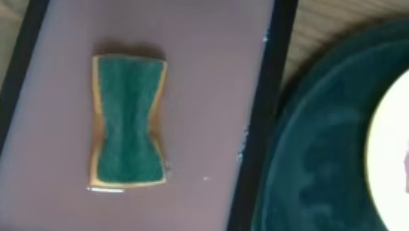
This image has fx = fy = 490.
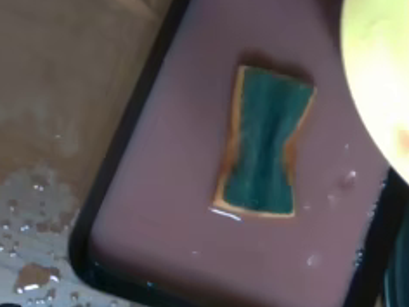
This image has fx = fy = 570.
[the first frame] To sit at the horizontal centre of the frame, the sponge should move right.
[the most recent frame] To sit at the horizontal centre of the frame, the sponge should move left.
